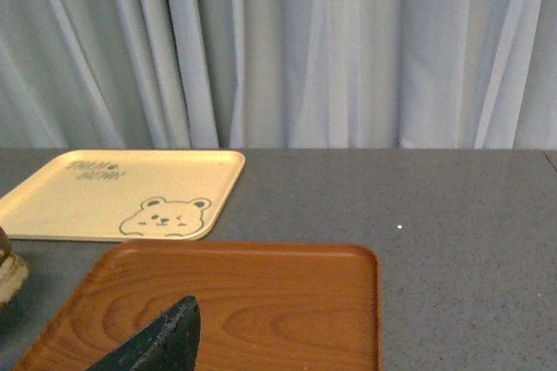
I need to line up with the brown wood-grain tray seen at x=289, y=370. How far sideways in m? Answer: Lining my fingers up with the brown wood-grain tray seen at x=289, y=370 takes a sideways move of 0.054m left.
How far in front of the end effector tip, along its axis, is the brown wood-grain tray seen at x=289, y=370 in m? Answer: The forward offset of the brown wood-grain tray seen at x=289, y=370 from the gripper's fingertips along the tool axis is 0.173m.
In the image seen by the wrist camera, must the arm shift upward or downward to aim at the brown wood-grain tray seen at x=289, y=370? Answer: Per the wrist feed, pointing the jaws at the brown wood-grain tray seen at x=289, y=370 needs a move down.
